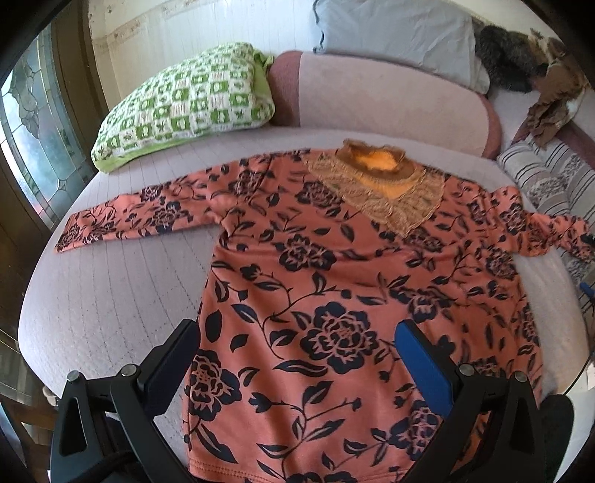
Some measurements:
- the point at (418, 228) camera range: 29.5 cm
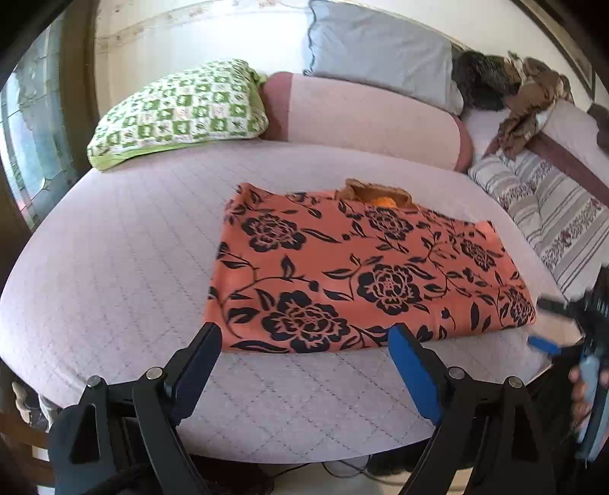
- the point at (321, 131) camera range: 60.5 cm
